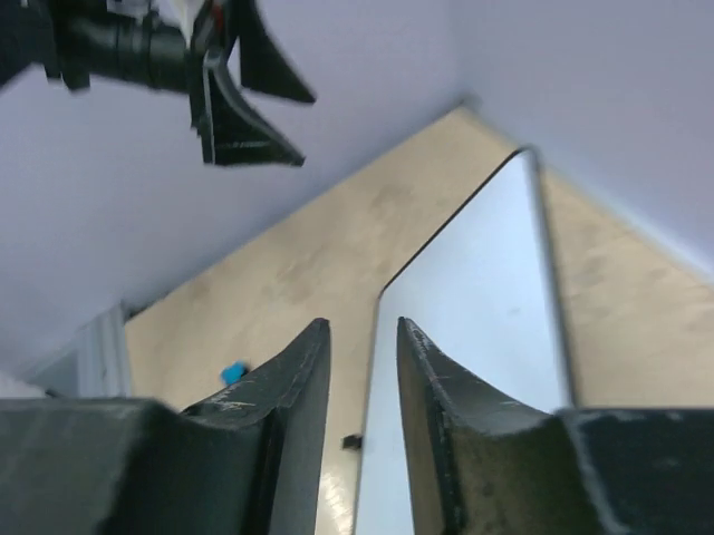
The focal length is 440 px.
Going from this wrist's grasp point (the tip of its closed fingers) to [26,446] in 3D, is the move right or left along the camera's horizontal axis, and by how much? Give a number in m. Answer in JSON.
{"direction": "left", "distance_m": 0.024}

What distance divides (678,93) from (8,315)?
96.9 cm

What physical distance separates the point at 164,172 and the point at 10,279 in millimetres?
292

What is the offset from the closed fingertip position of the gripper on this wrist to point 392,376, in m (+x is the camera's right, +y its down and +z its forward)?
(0.030, 0.093, 0.331)

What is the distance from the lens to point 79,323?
78.1cm

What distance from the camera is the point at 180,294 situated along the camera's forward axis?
0.763m

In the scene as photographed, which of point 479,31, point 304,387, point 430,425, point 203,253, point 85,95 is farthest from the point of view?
point 203,253

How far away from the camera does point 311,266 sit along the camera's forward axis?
696mm

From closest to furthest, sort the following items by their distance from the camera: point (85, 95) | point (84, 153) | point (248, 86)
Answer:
point (248, 86) → point (85, 95) → point (84, 153)

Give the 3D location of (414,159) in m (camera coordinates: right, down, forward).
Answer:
(0.084, -0.198, 0.758)

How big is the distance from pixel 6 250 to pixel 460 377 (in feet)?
2.563

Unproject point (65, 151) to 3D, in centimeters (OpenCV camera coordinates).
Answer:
(-41.1, -16.9, 59.3)

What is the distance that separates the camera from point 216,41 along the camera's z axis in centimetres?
34.7

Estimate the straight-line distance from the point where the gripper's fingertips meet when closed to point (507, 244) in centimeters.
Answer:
23.7

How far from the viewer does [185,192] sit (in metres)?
0.708

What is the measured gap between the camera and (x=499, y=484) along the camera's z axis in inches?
1.60

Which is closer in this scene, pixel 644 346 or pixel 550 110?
pixel 644 346

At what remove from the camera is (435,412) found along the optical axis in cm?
7.4

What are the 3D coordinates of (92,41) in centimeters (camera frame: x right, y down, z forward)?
(-20.7, -17.6, 32.8)

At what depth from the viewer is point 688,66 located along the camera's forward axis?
402 mm

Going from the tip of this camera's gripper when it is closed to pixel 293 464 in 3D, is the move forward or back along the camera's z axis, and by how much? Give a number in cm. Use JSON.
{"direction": "back", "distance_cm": 7.2}

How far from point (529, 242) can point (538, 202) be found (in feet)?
0.122

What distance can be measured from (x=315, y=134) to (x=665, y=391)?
60.9cm

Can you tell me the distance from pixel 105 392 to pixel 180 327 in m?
0.150

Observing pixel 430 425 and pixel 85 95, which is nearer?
pixel 430 425

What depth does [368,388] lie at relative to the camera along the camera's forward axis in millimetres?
549

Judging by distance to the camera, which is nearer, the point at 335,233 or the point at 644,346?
the point at 644,346
